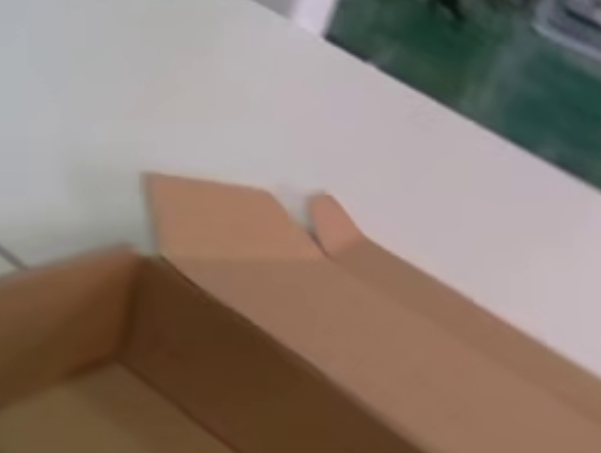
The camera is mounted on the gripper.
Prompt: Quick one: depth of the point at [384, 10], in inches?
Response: 175.6

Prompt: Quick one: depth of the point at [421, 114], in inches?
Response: 36.7

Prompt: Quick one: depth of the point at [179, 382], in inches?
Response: 15.7

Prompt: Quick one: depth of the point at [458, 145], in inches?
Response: 34.9

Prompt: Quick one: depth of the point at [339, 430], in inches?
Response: 14.2

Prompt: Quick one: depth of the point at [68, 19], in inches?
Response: 31.6

